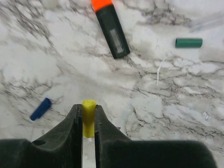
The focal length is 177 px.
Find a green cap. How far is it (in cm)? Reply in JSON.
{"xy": [188, 42], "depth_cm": 22.3}
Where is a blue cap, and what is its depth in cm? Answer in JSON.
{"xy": [40, 109], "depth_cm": 27.0}
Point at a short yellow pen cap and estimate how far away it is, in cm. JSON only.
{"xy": [88, 117], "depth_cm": 13.8}
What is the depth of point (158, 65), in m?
0.24
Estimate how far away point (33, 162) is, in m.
0.04
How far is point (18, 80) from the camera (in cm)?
28.9
